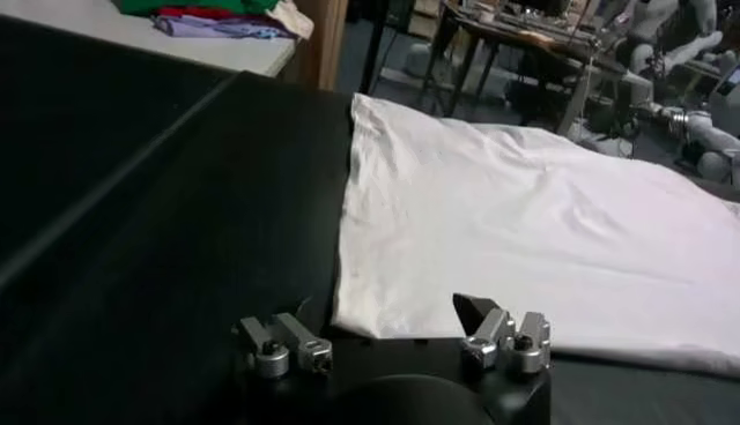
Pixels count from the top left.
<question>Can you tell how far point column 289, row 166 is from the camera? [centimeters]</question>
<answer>approximately 39.1 cm</answer>
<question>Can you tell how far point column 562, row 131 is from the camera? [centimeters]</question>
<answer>approximately 170.5 cm</answer>
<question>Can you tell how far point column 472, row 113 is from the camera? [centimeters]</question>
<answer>approximately 328.8 cm</answer>
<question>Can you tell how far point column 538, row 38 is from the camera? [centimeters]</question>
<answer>approximately 180.7 cm</answer>
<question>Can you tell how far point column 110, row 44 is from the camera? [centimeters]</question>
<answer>approximately 54.6 cm</answer>
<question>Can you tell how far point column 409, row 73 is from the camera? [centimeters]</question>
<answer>approximately 381.6 cm</answer>
